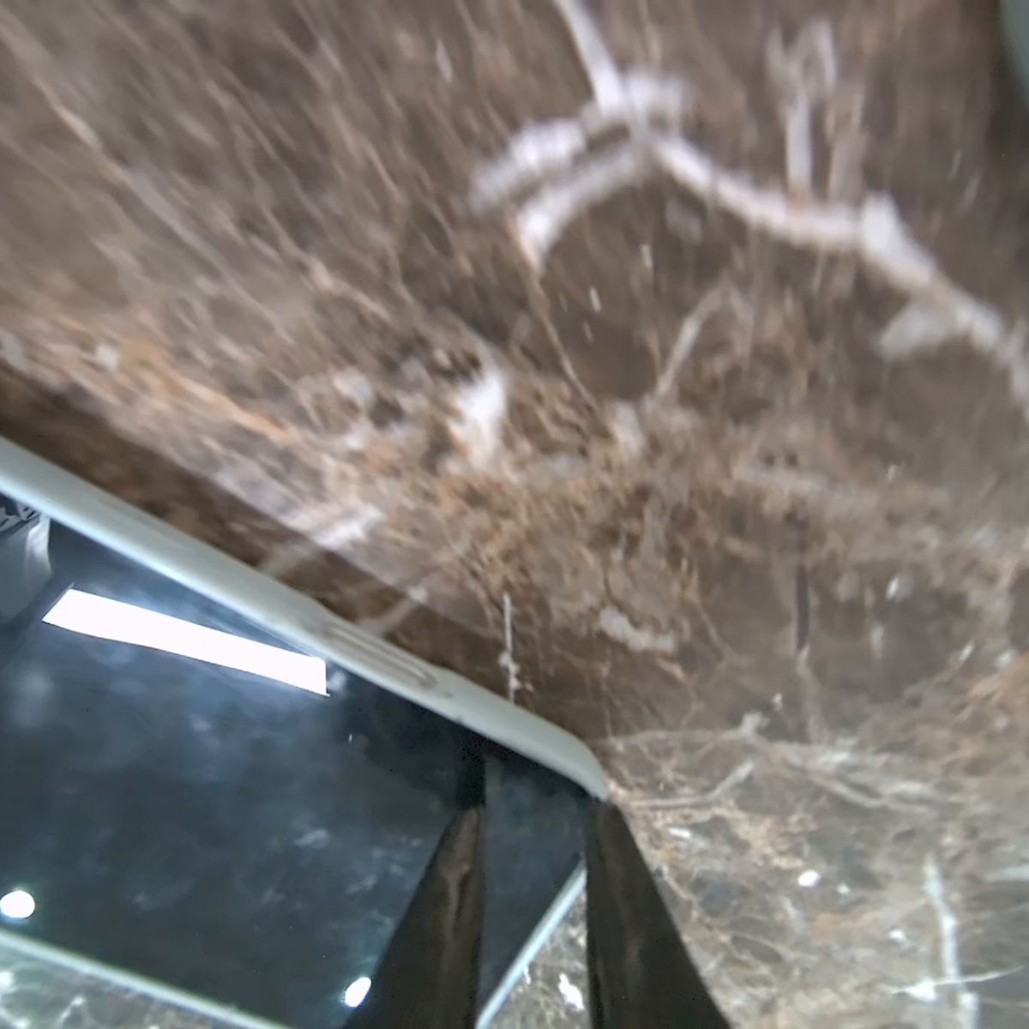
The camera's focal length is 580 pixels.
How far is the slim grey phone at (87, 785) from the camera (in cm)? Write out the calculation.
Physical size ~ 7.3 cm
Edge pixels: (34, 940), (176, 532)
Size in the image = sqrt((176 - 34)**2 + (940 - 532)**2) = 432 px
Depth = focal length * physical size / size in the image = 580 * 7.3 / 432 = 9.8 cm
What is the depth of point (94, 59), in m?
0.079
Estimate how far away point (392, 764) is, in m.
0.100
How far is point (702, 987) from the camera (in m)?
0.059
